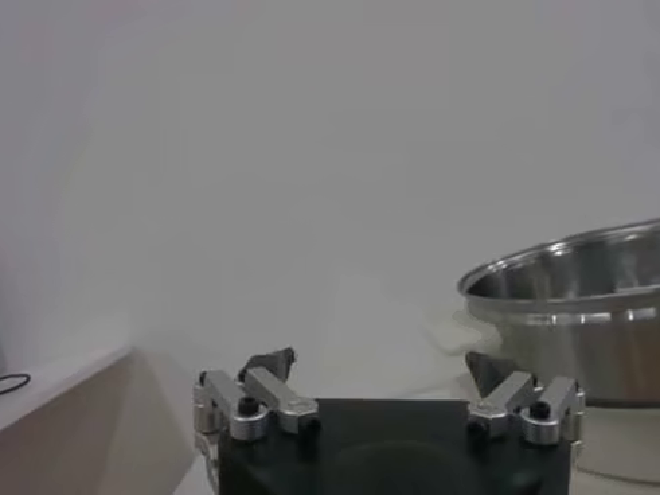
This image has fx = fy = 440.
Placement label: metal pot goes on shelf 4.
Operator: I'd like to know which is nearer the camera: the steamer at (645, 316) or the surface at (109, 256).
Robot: steamer at (645, 316)
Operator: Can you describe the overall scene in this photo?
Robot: A gripper with two metal-jointed fingers reaches in from the bottom of the view, facing a plain pale wall. A shiny metal vessel with a wide rim stands on the right. On the left is a pale ledge with a small piece of thin dark cord or wire on it.
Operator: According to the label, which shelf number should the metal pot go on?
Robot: The metal pot should go on shelf 4.
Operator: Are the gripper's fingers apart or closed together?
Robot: The gripper's fingers are apart.
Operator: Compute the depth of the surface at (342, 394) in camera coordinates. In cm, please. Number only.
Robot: 72.9
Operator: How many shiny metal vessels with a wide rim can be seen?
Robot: There is one shiny metal vessel.
